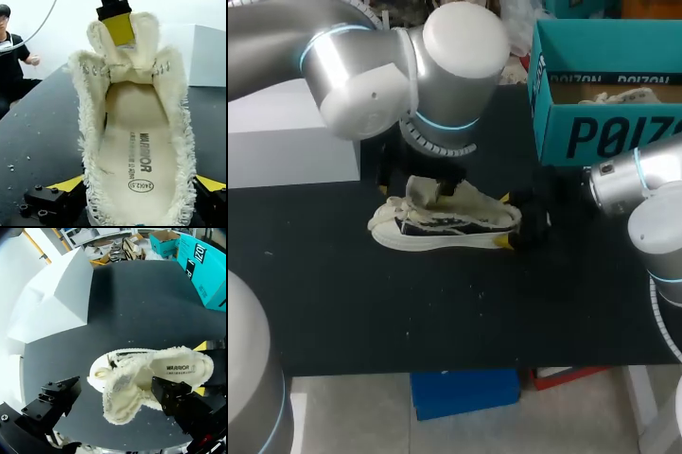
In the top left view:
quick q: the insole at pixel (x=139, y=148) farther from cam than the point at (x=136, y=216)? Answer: Yes.
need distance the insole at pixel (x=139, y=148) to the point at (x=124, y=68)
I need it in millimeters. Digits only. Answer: 84
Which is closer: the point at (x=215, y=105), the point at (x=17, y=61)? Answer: point at (x=215, y=105)
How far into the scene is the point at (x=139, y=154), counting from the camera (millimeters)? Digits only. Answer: 123
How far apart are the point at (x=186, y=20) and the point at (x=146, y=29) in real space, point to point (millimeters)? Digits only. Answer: 1499
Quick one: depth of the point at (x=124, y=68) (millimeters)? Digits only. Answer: 163
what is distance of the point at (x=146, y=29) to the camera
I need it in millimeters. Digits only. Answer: 143
